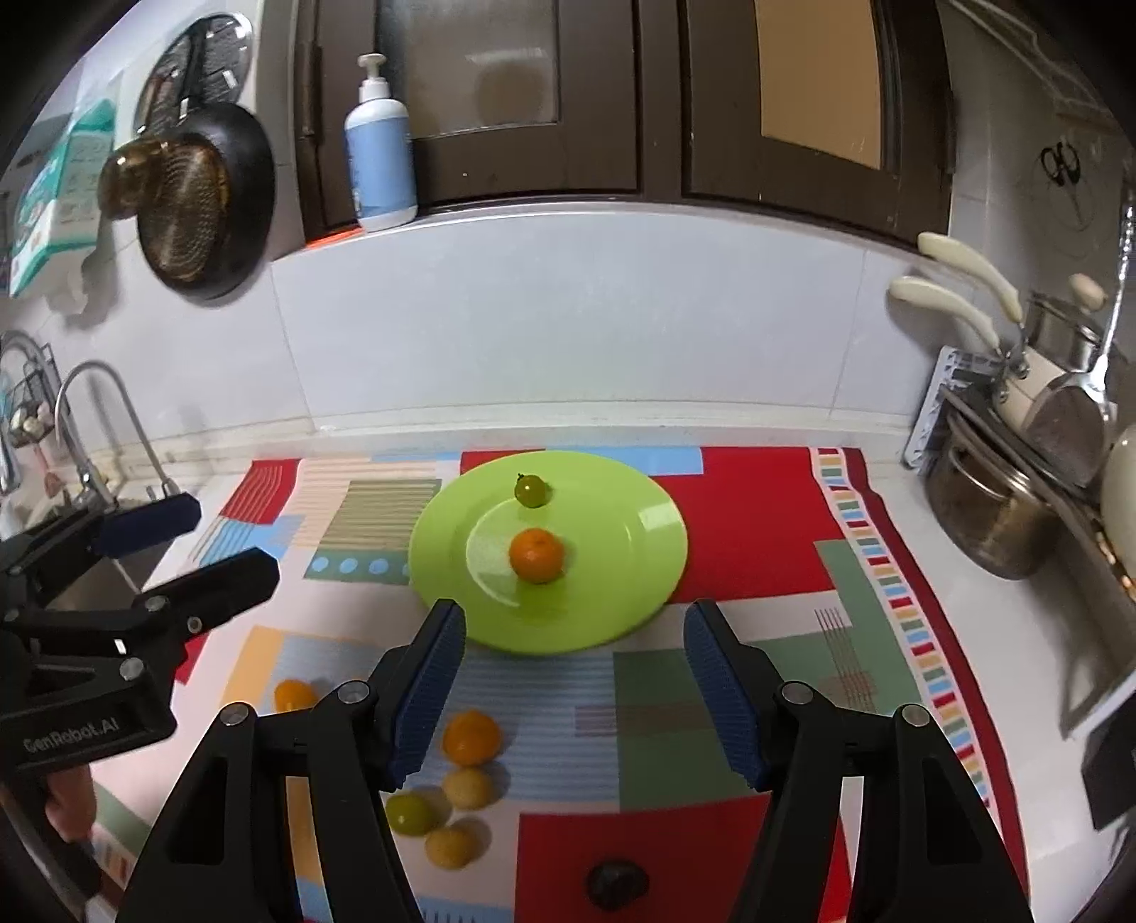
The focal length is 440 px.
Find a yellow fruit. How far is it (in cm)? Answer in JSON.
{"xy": [467, 787], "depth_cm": 18.2}
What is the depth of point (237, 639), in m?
0.264
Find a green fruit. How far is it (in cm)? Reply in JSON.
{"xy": [530, 491], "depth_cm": 36.9}
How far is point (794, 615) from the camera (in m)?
0.286
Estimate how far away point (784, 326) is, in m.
0.363
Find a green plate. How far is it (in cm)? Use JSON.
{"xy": [621, 530], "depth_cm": 35.2}
